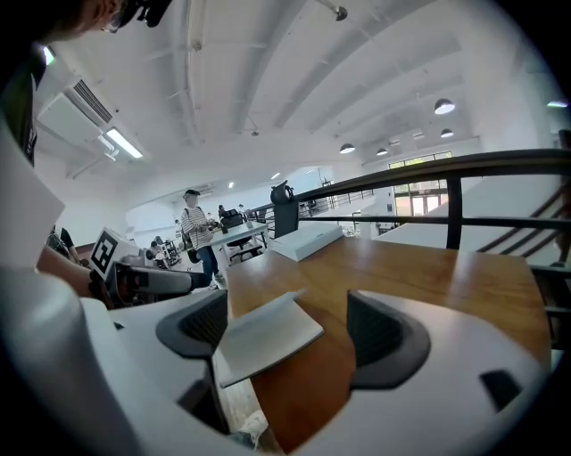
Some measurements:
Camera-to-notebook at (268, 334) range?
Answer:
22 centimetres
Give me the depth of the surface at (267, 150).
Answer:
421 centimetres
Give me the depth of the surface at (368, 253).
Answer:
44 centimetres
